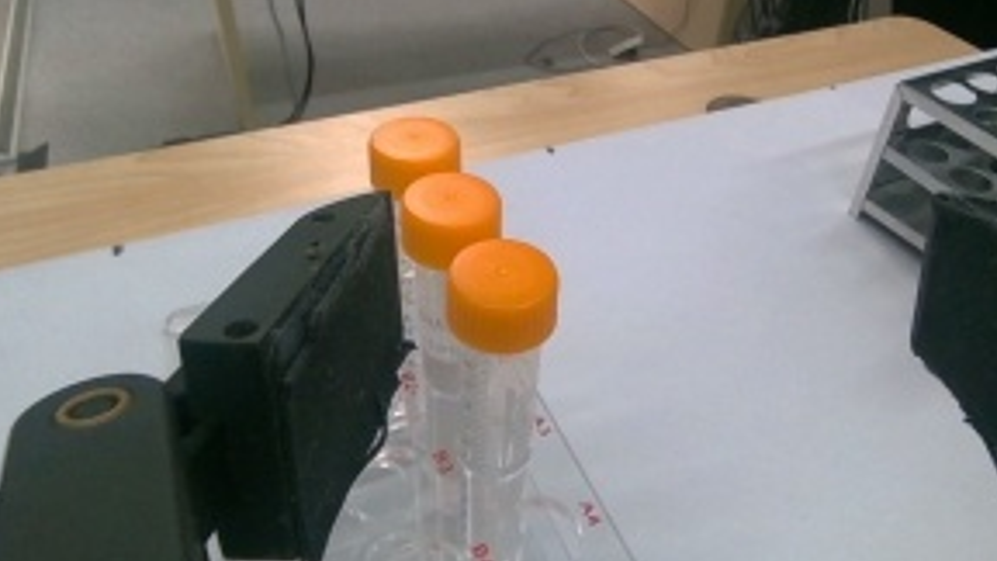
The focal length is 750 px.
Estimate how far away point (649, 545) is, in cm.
22.8
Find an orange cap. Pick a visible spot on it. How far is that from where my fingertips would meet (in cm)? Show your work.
Where the fingertips would meet: pixel (647, 241), depth ≈ 11.2 cm
Orange cap: pixel (503, 271), depth ≈ 13.9 cm
Forward = object depth - fingertip depth = 13.9 - 11.2 = 2.7 cm
Right of the fingertips ≈ -2.4 cm
Down from the fingertips ≈ 0.6 cm
Distance = √(forward² + right² + down²) = √(2.7² + (-2.4)² + 0.6²) = 3.7 cm
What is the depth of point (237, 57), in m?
1.489
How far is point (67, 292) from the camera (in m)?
0.286
